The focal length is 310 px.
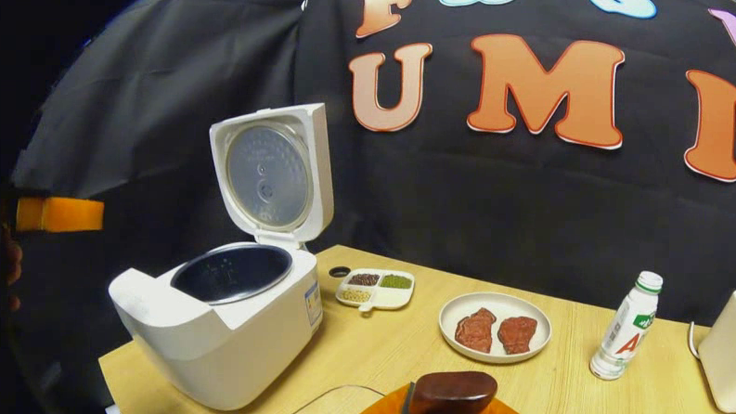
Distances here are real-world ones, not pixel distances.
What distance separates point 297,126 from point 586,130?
0.585 meters

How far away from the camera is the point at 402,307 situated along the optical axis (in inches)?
22.94

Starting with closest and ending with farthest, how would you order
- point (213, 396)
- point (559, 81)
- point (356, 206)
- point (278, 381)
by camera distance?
1. point (213, 396)
2. point (278, 381)
3. point (559, 81)
4. point (356, 206)

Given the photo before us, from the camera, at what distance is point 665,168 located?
1.343ft

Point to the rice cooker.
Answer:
[227, 325]

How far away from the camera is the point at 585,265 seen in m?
0.581

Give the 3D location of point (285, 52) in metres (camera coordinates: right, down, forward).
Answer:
(-0.395, -0.768, 1.115)

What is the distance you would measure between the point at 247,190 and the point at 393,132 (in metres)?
0.518

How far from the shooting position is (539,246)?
66.0 centimetres

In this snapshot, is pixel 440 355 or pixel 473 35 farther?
pixel 473 35

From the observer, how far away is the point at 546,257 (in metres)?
0.652

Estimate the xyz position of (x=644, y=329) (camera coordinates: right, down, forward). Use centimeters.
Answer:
(36.3, 17.1, 24.0)

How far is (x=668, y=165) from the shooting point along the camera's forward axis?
403 millimetres

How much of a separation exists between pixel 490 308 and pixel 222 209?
0.845m

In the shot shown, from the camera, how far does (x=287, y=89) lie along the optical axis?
1.171 meters

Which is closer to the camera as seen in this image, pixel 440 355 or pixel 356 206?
pixel 440 355

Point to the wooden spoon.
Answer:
[450, 399]

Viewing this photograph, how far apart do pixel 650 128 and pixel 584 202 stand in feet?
0.884

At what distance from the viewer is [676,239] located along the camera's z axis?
409 mm

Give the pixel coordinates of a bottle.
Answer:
(625, 327)
